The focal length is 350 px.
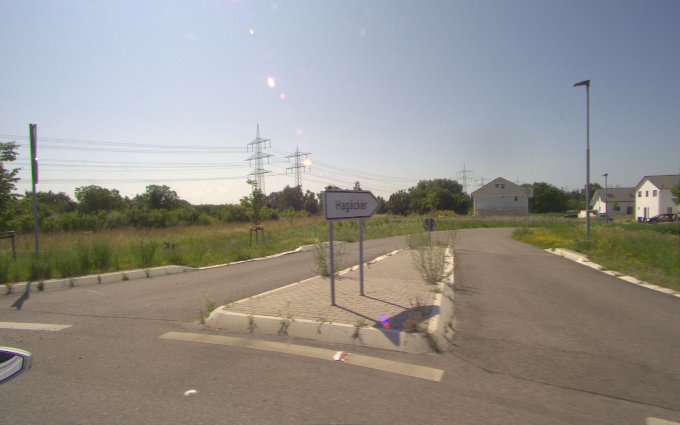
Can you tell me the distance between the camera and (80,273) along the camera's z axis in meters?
8.29

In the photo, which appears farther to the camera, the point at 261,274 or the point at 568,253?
the point at 568,253

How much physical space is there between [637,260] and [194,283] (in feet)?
39.6

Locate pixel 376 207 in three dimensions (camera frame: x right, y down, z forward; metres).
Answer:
(0.62, -0.19, 6.03)

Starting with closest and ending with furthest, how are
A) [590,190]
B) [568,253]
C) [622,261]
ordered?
1. [622,261]
2. [568,253]
3. [590,190]

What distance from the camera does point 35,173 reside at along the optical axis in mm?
8537

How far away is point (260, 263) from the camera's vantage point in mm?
10968

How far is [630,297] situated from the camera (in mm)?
6342

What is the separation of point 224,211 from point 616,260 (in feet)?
202

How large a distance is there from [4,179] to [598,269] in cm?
1733

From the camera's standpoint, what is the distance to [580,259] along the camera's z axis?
36.8 feet

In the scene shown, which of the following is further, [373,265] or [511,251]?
[511,251]

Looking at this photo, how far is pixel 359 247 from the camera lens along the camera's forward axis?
1635cm

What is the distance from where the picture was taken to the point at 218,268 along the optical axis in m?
9.97

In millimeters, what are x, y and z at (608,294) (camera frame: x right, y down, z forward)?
(5071, 1377, 6563)

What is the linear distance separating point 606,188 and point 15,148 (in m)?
39.4

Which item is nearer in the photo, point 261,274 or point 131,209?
point 261,274

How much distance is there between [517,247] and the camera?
16910mm

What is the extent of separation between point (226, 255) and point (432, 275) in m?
6.85

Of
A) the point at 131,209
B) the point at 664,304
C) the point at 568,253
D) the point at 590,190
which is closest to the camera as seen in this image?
the point at 664,304

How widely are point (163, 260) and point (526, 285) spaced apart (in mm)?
9486

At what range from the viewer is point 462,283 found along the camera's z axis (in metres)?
7.56

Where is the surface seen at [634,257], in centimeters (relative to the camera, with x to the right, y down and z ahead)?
(869, 108, 1027)
